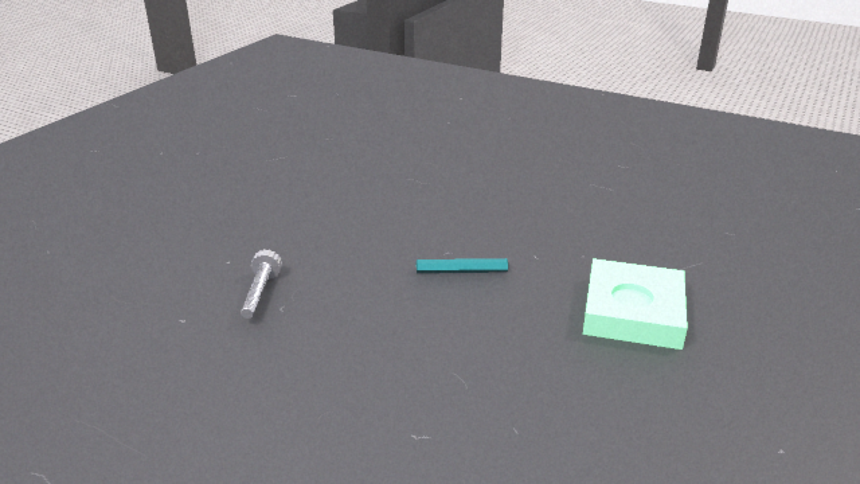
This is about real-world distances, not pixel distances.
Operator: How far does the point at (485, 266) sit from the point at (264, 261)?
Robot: 0.14m.
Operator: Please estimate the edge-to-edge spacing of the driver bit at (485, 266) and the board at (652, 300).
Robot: 0.05m.
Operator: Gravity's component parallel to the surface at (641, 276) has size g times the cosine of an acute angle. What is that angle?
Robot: 90 degrees.
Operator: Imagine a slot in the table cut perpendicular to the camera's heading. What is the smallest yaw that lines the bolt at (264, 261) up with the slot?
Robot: 88 degrees.
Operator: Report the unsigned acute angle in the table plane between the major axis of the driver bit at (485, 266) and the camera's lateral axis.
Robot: 1 degree.
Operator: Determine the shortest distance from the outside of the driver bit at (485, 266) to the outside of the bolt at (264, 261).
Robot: 0.09m.
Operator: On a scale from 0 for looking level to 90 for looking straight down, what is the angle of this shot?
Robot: 31 degrees.
